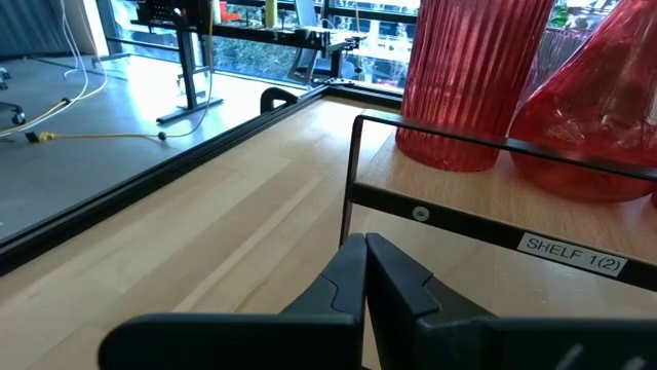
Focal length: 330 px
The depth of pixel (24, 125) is 253 cm.
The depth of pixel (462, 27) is 15 cm.
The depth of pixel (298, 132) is 58 cm.
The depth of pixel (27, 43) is 382 cm.
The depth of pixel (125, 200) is 37 cm.
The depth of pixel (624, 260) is 13 cm.
